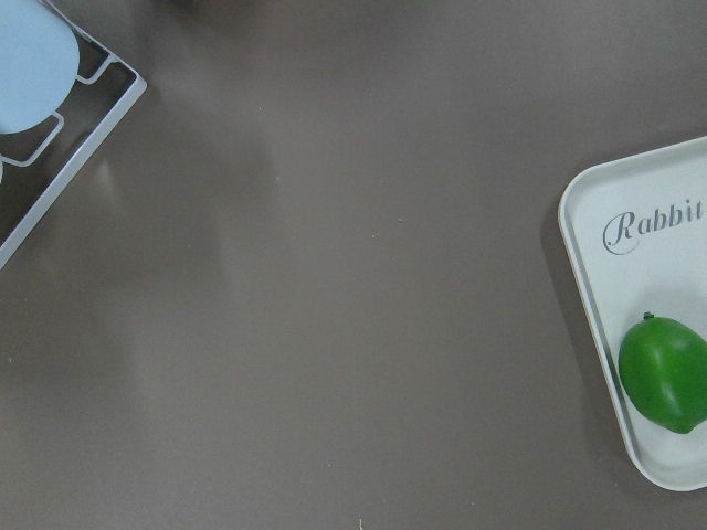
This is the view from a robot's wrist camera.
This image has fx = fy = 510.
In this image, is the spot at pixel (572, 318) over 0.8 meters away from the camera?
no
